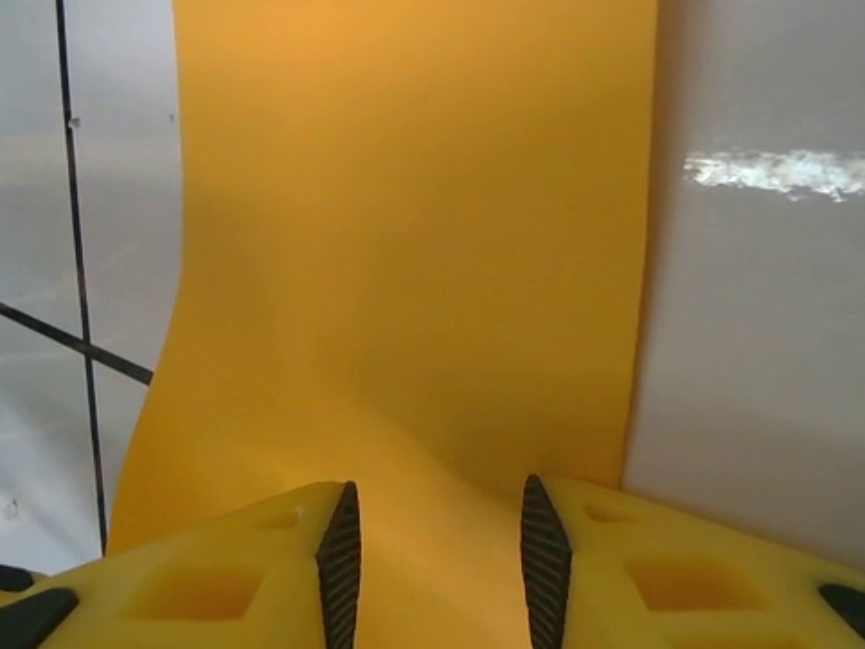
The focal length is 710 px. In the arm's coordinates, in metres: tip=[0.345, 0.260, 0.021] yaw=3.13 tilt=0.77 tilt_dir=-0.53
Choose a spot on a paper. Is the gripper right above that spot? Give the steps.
Paper: pixel (418, 67)
Going straight down, the gripper lands at: (484, 491)
Offset right in the image ≈ -0.009 m
Offset up in the image ≈ 0.059 m
Image right, in the arm's axes = (cos(yaw), sin(yaw)) = (cos(3.13), sin(3.13)) = (-1.000, 0.012)
Image up, in the arm's axes = (-sin(yaw), cos(yaw)) = (-0.012, -1.000)
Move = offset right × image right + offset up × image up = -0.009 × (-1.000, 0.012) + 0.059 × (-0.012, -1.000) = (0.008, -0.059) m
Goal = tip + move = (0.345, 0.260) + (0.008, -0.059) = (0.353, 0.201) m
Distance to move = √(0.008² + (-0.059)²) = 0.060 m
Lined up (within 0.02 m)? 0.060 ≥ 0.02, so no
